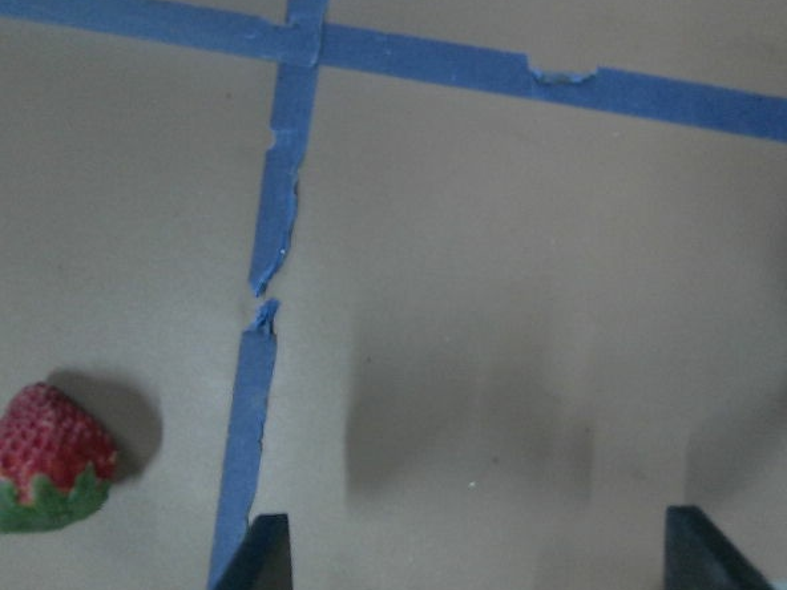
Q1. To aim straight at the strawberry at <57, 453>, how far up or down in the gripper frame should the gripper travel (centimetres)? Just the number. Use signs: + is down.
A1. -2.2

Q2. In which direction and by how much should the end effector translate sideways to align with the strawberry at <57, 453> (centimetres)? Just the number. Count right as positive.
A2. -10.1

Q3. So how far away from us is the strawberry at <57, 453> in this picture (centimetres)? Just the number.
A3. 14.8

